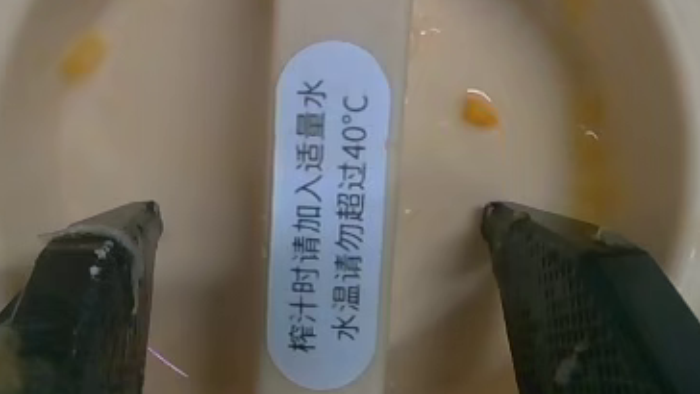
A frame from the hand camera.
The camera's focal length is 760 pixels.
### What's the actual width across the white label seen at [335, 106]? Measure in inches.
roughly 0.5 in

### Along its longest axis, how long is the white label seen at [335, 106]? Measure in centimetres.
roughly 3.9 cm

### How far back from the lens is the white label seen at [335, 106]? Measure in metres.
roughly 0.082 m

